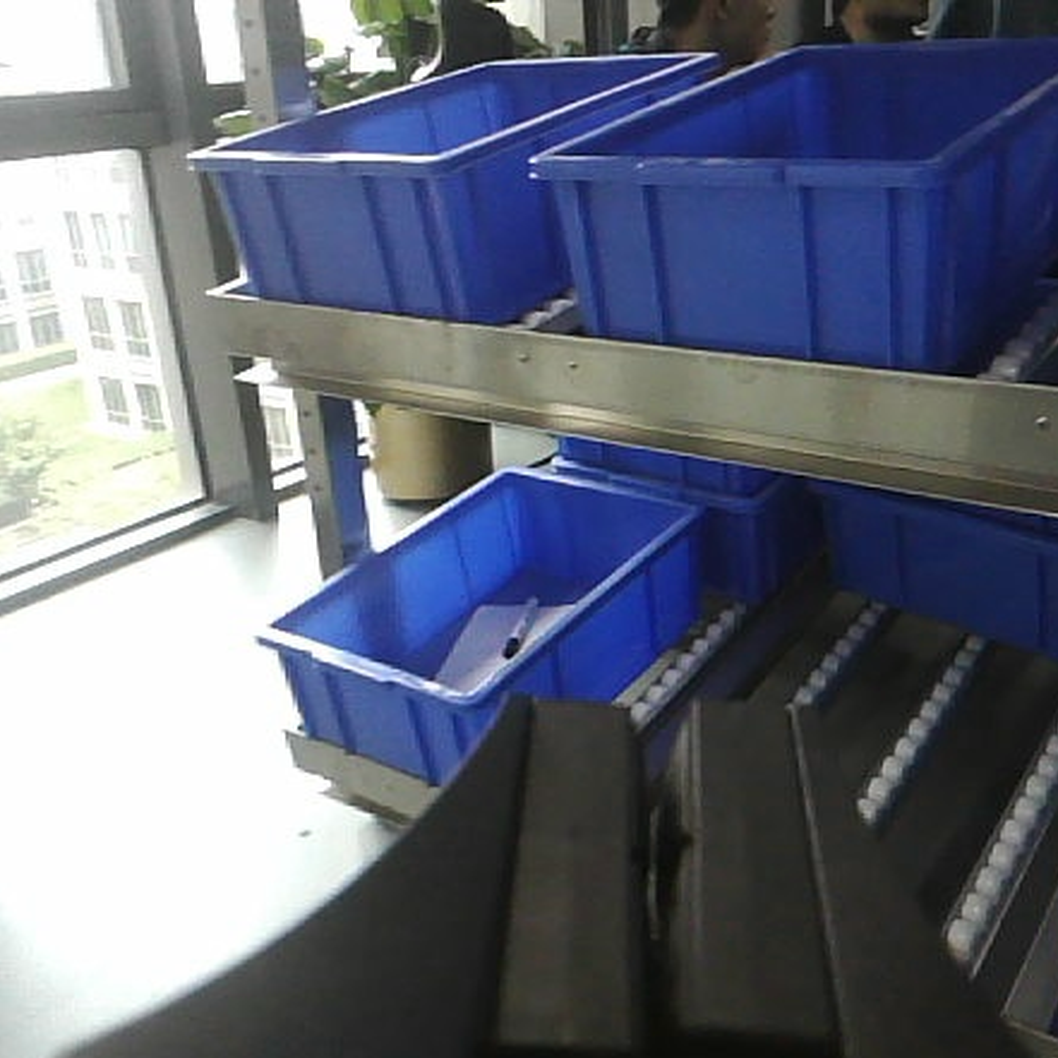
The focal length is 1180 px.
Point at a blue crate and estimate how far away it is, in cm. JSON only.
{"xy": [401, 677], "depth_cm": 144.3}
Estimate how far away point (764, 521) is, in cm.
156.4
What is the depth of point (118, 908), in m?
1.64
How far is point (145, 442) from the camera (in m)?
2.86
